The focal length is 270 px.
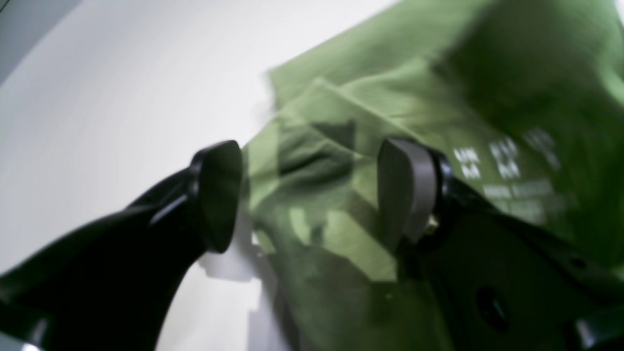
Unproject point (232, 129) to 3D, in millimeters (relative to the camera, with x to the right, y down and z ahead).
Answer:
(-54, -31, 168)

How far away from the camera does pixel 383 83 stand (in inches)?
5.06

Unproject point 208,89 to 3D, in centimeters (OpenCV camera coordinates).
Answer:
(-7.3, -5.9, 17.7)

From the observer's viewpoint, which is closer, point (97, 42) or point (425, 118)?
point (425, 118)

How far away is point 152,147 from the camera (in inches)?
7.31

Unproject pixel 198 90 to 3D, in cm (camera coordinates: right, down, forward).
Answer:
(-8.0, -5.9, 17.9)

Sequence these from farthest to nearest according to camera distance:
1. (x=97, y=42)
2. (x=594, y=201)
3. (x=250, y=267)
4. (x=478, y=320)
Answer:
(x=97, y=42) → (x=250, y=267) → (x=594, y=201) → (x=478, y=320)

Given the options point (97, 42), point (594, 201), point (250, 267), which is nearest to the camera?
point (594, 201)

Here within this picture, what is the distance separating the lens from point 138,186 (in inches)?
7.32

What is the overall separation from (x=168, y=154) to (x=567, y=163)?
8.59 inches

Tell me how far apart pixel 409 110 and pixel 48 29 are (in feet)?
1.074

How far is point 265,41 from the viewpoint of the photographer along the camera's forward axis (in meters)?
0.169

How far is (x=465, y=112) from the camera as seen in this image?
12.1cm

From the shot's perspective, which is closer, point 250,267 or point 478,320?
point 478,320

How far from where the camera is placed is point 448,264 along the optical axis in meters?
0.078

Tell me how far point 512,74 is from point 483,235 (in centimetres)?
9.7

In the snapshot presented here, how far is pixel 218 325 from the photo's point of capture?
0.157 m

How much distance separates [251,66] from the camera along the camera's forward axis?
169 mm

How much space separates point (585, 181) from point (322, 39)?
5.66 inches

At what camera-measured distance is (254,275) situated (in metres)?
0.153

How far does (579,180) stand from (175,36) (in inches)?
9.76

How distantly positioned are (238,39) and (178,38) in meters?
0.051
